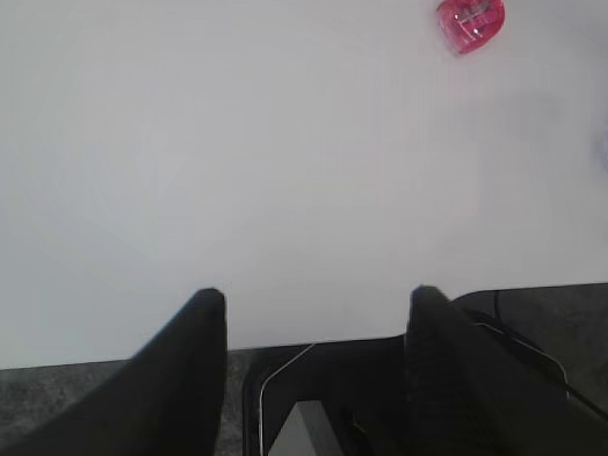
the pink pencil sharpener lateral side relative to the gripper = right
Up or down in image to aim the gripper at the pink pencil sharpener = up
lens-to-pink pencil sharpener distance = 369 mm
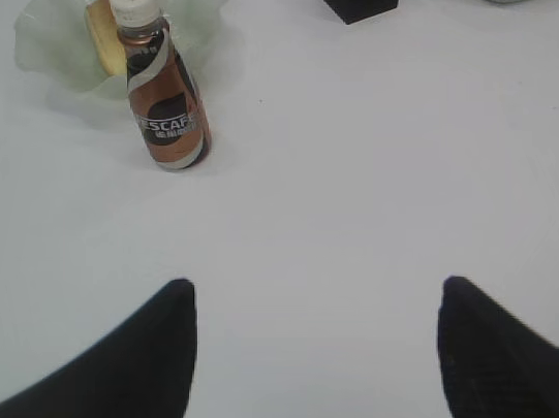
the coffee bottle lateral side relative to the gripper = left
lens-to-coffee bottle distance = 393 mm
